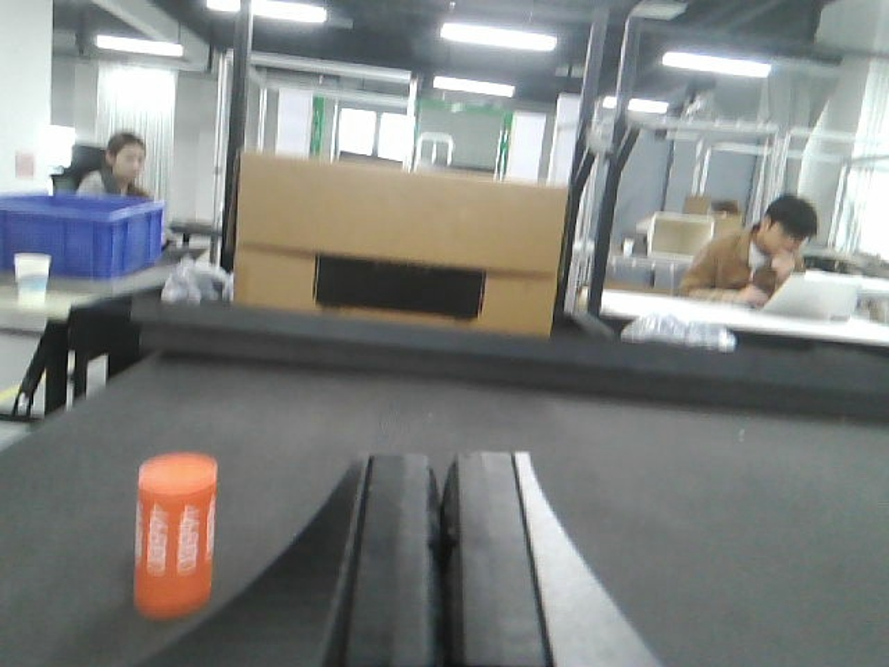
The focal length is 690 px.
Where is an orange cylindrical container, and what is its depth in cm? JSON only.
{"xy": [177, 482], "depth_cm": 39.7}
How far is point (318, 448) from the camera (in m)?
0.67
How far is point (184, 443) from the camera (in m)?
0.65
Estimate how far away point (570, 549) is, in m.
0.09
